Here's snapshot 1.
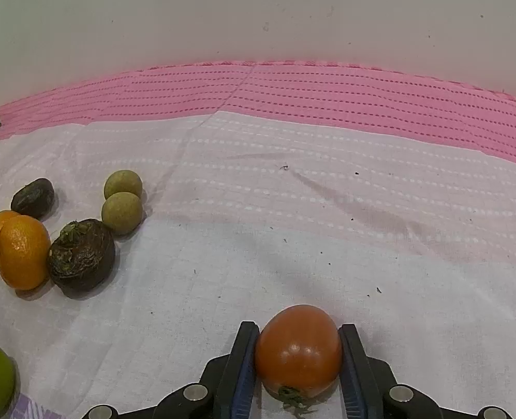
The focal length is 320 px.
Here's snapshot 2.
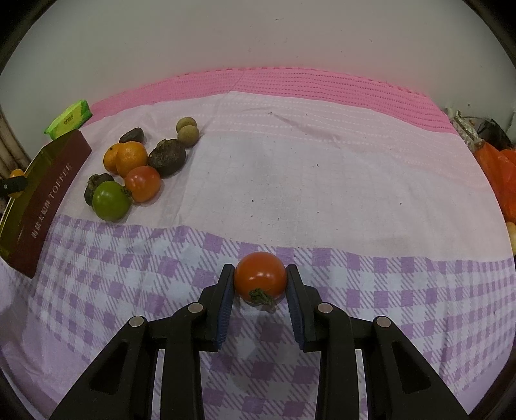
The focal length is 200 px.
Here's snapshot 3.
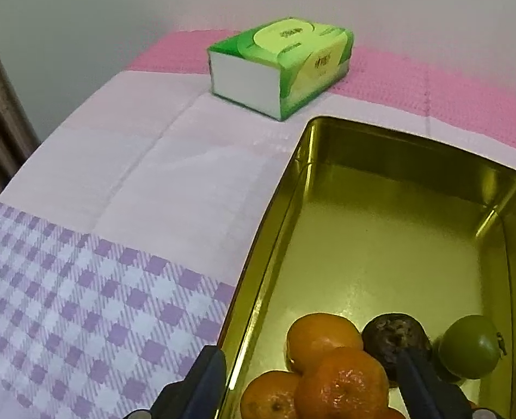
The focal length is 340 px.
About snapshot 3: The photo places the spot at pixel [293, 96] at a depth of 31 cm.
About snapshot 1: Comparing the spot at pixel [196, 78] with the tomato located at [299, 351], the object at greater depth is the spot at pixel [196, 78].
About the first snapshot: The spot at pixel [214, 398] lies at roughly 7 cm from the camera.
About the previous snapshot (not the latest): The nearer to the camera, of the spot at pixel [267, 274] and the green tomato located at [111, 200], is the spot at pixel [267, 274].
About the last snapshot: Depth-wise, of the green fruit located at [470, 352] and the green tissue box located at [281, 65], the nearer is the green fruit.
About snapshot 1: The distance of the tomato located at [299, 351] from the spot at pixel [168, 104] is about 27 cm.
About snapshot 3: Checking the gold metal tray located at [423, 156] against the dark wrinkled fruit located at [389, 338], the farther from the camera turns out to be the gold metal tray.
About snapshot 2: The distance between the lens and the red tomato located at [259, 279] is 10 cm.
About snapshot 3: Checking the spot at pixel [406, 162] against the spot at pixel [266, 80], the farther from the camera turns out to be the spot at pixel [266, 80].
